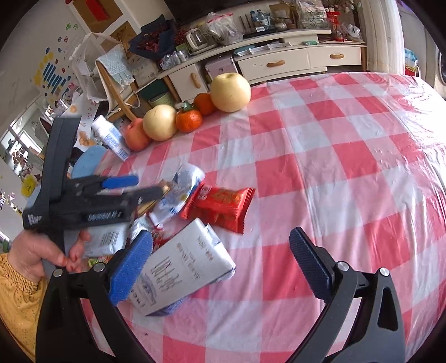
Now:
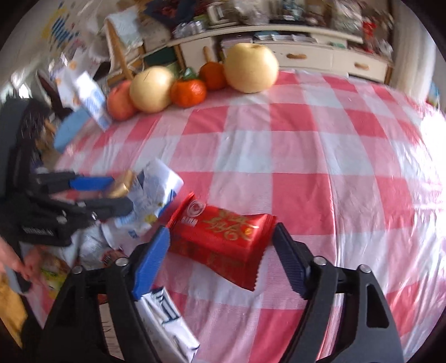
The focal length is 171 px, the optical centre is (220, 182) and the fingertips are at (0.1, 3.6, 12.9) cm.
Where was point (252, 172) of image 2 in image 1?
[242, 164]
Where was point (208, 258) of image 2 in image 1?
[215, 217]
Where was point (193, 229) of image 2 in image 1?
[205, 201]
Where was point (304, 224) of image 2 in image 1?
[280, 187]
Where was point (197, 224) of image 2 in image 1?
[207, 198]
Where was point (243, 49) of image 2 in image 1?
[221, 80]
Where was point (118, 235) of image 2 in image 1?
[161, 214]
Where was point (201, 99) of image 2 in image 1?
[199, 124]
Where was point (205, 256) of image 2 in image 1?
[212, 216]
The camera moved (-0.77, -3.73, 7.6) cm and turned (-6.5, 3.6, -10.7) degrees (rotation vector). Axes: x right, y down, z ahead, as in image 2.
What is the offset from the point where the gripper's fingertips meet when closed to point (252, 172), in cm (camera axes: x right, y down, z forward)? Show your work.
Same point in image 1: (242, 164)
Lens distortion: small
Without the rotation = (242, 164) rotated by (6.5, -3.6, 10.7) degrees = (236, 148)
Disparity in y = 148 - 172 = -24 px
Pixels from centre = 148 - 182 = -34 px
Depth = (focal length * move down - pixels from centre * move ahead) / disparity = (171 * (-3.73) - (-34) * 7.6) / (-24) = (-637.83 - (-258.4)) / (-24) = -379.43 / (-24) = 15.8 cm
Right of the camera = (x - centre x) * depth / focal length = (252 - 220) * 15.8 / 171 = 3.0 cm
Down from the camera = (y - centre y) * depth / focal length = (172 - 182) * 15.8 / 171 = -0.9 cm
Offset = (right, down, depth) - fingertips = (3.0, -0.9, 15.8) - (0.1, 3.6, 12.9) = (2.9, -4.5, 2.9) cm
Between the fingers? no
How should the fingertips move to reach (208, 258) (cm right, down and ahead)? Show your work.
Same point in image 1: (215, 217)
Lens distortion: too large to triangulate
Depth by eye: about 11.1 cm
Right of the camera: about -0.8 cm
Down from the camera: about 5.3 cm
Offset = (right, down, depth) - fingertips = (-0.8, 5.3, 11.1) - (0.1, 3.6, 12.9) = (-0.9, 1.7, -1.8) cm
Between the fingers? maybe
